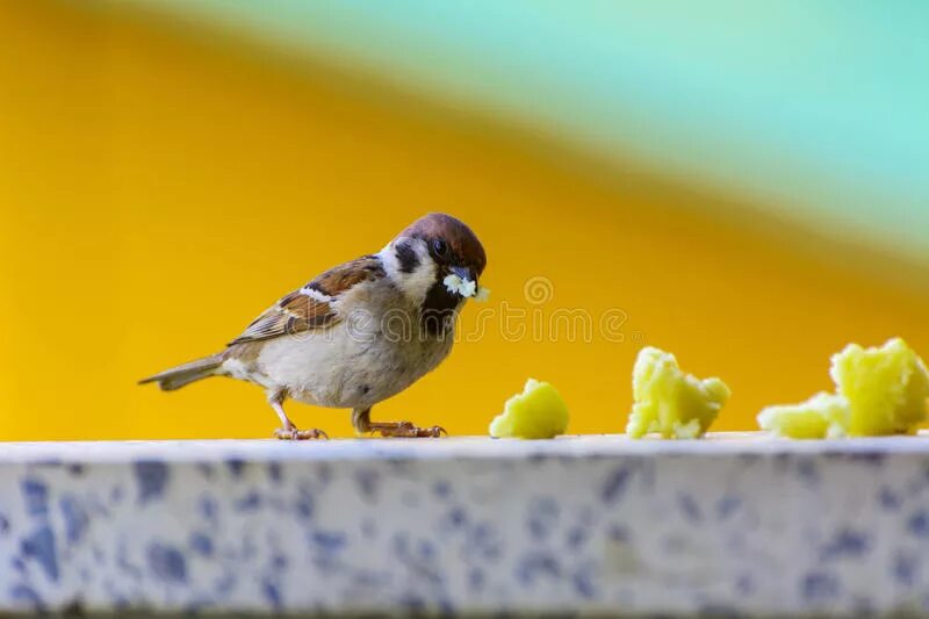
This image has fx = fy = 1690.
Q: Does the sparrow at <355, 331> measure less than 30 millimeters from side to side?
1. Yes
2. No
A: 2
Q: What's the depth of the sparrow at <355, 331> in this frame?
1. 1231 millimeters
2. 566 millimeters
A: 2
